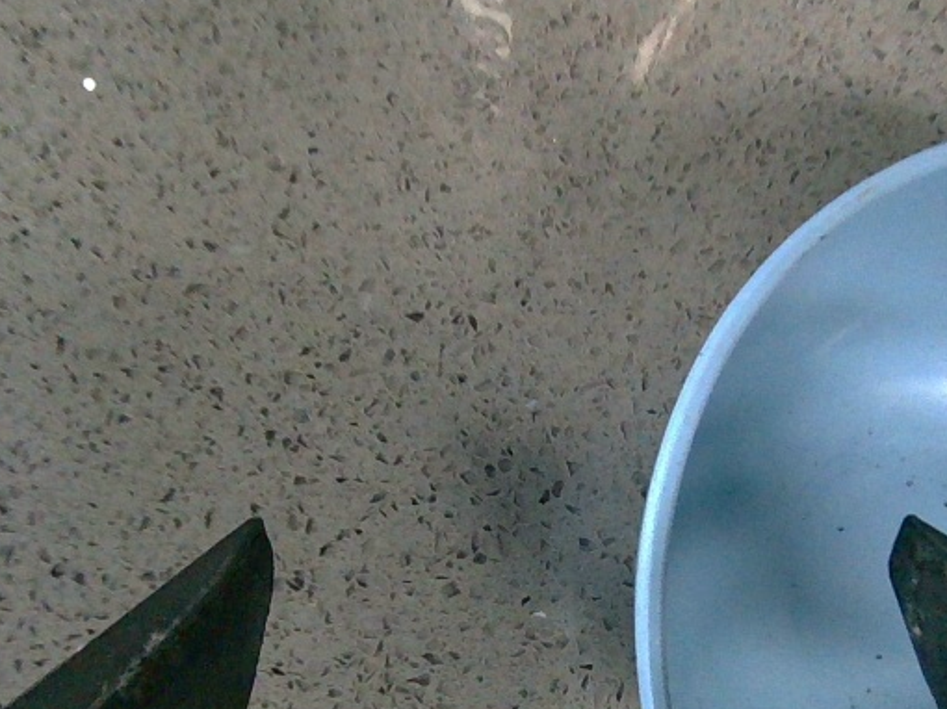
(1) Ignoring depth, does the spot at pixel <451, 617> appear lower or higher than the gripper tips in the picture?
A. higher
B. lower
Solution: B
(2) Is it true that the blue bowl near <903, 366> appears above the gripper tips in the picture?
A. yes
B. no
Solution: A
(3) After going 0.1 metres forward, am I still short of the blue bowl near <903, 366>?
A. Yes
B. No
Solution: B
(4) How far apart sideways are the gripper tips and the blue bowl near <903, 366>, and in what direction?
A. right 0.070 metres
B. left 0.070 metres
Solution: A
